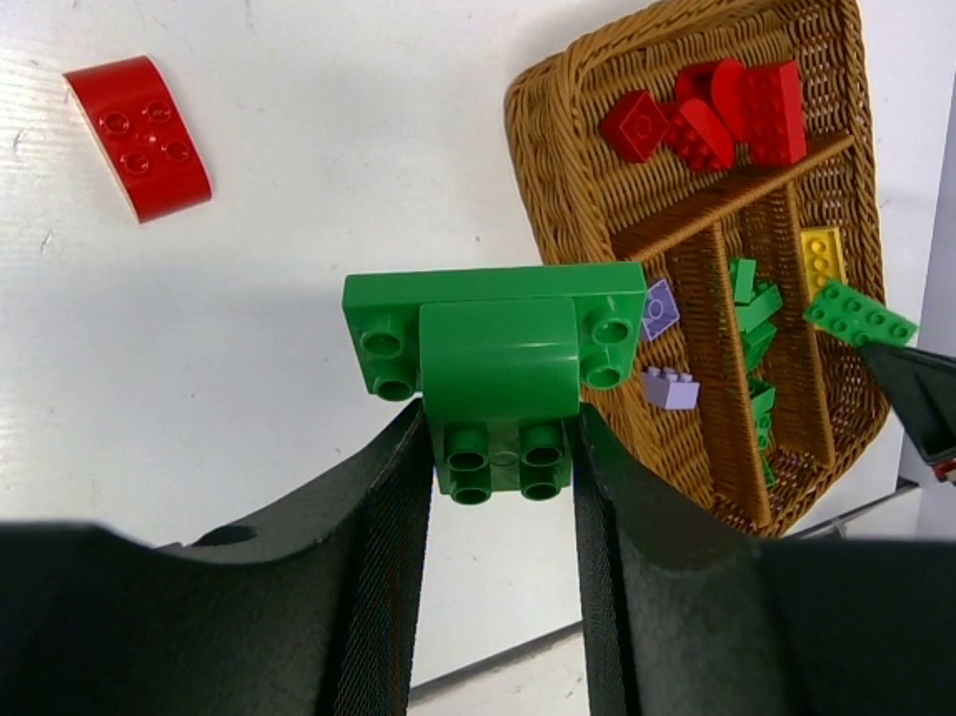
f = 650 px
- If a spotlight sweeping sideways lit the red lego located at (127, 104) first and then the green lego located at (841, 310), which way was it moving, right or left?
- right
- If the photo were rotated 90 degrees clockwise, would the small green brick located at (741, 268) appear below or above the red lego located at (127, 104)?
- below
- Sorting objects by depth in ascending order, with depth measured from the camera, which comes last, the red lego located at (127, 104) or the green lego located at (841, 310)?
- the green lego
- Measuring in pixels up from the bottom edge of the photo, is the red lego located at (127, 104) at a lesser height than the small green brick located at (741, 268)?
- no
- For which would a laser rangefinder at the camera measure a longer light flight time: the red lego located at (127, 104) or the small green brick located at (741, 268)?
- the small green brick
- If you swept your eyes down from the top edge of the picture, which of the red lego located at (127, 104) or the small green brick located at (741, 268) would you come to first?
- the red lego
